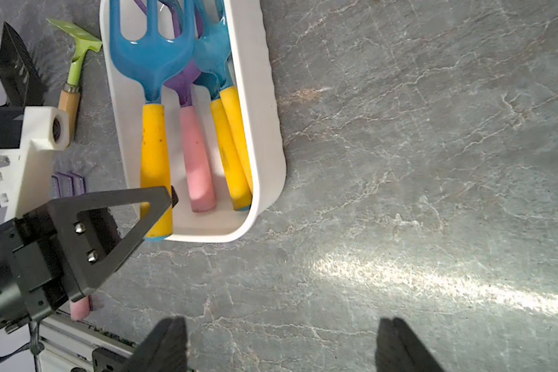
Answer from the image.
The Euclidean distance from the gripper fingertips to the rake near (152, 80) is 24.6cm.
